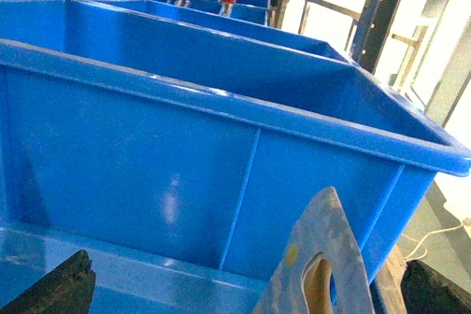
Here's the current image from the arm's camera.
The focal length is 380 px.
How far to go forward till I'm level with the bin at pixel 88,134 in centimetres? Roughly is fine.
17
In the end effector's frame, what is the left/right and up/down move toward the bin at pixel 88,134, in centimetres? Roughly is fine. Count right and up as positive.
(-10, -4)
